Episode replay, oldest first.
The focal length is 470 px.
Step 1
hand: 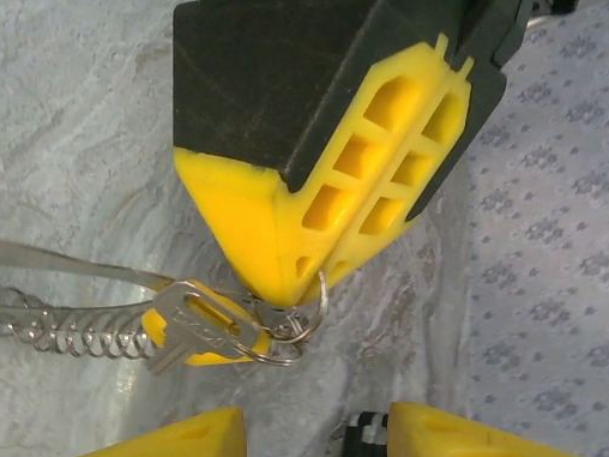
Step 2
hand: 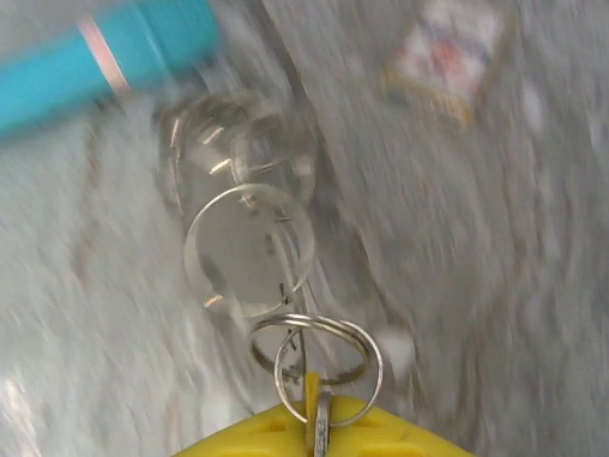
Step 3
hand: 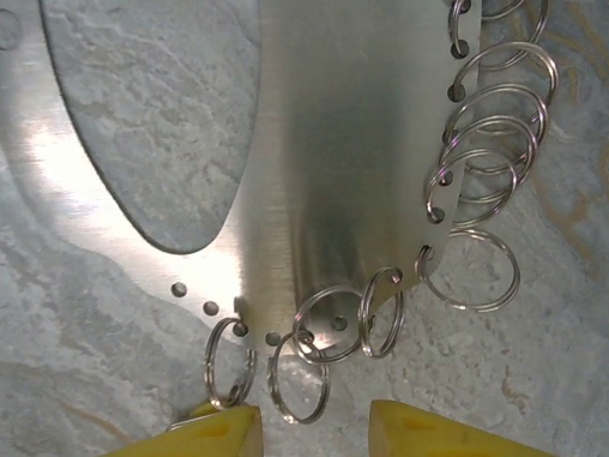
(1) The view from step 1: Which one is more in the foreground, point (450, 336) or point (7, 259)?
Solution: point (7, 259)
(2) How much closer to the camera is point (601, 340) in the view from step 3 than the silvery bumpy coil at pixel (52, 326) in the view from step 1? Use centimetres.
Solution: 10.5 centimeters
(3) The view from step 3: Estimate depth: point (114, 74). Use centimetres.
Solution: 11.5 centimeters
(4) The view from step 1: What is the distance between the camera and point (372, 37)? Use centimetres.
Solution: 7.4 centimeters
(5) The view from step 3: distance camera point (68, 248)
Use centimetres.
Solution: 12.4 centimeters
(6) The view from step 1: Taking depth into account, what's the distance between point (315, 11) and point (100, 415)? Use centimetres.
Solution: 24.0 centimeters
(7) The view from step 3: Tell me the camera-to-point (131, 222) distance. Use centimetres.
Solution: 12.2 centimeters
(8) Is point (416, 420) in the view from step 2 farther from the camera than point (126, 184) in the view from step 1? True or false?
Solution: false
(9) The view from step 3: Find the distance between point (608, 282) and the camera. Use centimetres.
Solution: 12.1 centimeters
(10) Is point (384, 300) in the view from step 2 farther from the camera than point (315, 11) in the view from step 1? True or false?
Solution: true
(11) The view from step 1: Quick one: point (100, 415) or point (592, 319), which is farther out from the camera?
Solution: point (592, 319)
